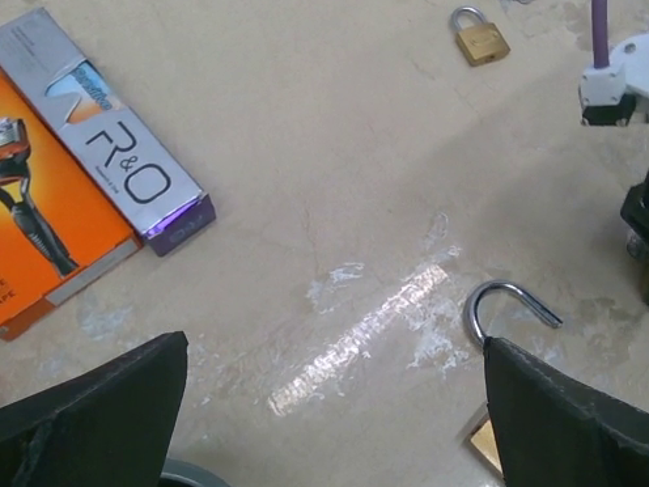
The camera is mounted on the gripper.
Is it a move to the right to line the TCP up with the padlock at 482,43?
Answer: Yes
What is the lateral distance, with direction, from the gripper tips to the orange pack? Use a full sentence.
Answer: I need to move sideways to line up with the orange pack, and the move is 196 mm to the left.
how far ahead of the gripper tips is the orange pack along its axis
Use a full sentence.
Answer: Moving straight along its axis, the tool tip reaches the level of the orange pack after 145 mm.
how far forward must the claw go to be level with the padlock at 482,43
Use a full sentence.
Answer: Along where the gripper points, the separation between its tips and the padlock at 482,43 is 342 mm.
